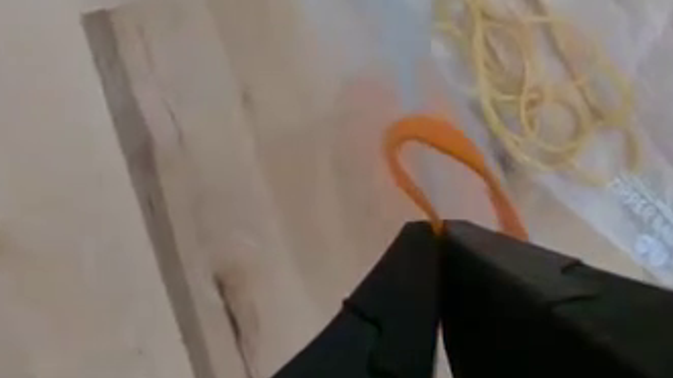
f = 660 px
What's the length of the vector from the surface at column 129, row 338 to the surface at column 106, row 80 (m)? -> 0.089 metres
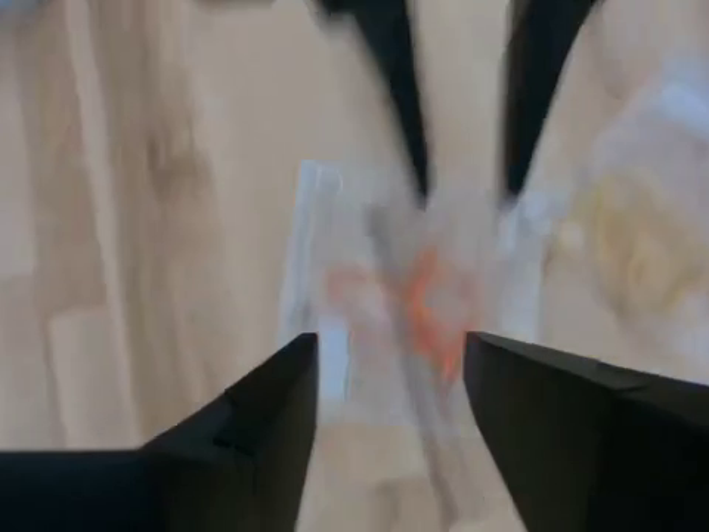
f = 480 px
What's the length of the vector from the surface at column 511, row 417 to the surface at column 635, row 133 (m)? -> 0.284 metres
